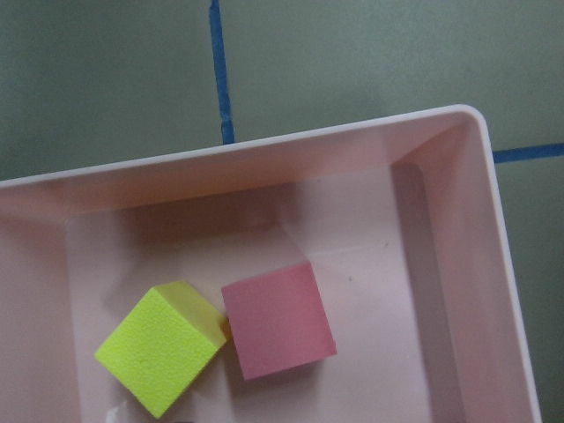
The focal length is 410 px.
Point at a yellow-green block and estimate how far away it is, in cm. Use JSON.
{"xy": [171, 334], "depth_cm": 27.1}
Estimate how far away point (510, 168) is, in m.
0.324
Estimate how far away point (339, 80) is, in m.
0.342
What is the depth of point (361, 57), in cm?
34.2
